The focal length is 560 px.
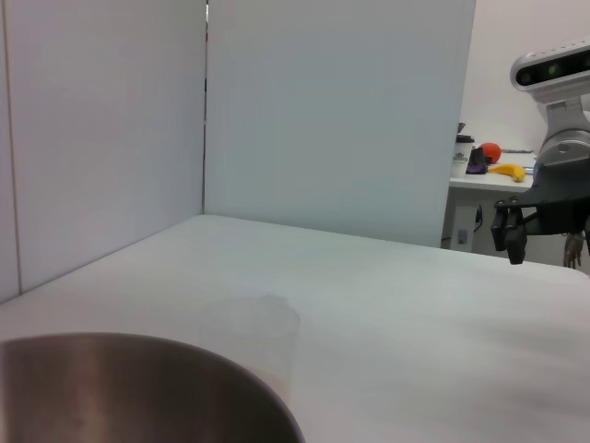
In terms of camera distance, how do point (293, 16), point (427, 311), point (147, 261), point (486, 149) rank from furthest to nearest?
point (486, 149) > point (293, 16) > point (147, 261) > point (427, 311)

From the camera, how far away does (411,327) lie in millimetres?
563

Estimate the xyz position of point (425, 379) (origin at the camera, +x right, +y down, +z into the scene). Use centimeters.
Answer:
(11.3, 12.9, 46.7)

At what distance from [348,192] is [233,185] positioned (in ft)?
0.62

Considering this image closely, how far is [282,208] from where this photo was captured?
90.8 cm

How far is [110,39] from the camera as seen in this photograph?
65.2cm

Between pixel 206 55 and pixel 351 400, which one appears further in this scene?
pixel 206 55

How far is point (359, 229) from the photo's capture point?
880 mm

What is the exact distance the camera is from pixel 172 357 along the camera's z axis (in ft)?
1.06

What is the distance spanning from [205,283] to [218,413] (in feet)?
1.06

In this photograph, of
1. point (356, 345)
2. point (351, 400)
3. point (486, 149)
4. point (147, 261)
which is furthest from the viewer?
point (486, 149)

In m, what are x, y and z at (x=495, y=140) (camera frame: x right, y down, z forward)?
(0.779, -0.314, 2.132)

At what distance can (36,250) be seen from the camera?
59.4 centimetres

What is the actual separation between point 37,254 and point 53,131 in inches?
5.12

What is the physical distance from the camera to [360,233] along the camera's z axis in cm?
88.1

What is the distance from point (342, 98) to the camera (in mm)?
837

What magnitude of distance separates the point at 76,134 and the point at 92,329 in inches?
8.97

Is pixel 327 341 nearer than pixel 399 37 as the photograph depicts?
Yes

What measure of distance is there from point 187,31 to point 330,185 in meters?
0.31

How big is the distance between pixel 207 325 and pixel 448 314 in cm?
25.3

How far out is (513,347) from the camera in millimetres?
531

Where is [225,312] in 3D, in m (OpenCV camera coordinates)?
(-0.065, 0.090, 0.572)

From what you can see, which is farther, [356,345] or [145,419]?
[356,345]
